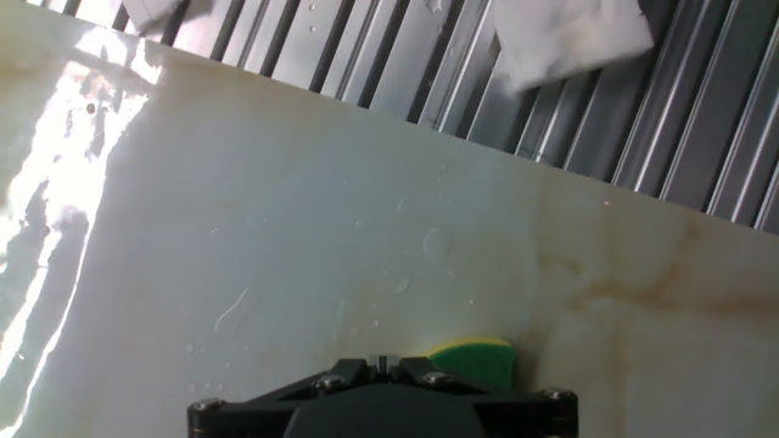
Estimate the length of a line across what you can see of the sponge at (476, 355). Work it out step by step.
Actual span ≈ 5.8 cm
Edge pixels: (439, 345), (511, 366)
Apparent span = √((511 - 439)² + (366 - 345)²) = 75 px
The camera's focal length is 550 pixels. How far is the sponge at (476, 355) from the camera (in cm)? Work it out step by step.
Depth = focal length × actual span / apparent span = 550 × 5.8 / 75 = 42.5 cm
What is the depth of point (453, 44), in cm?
43.2
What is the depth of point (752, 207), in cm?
43.5
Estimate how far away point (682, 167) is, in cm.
43.5
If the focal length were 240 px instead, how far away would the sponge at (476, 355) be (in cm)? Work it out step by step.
Depth = focal length × actual span / apparent span = 240 × 5.8 / 75 = 18.6 cm
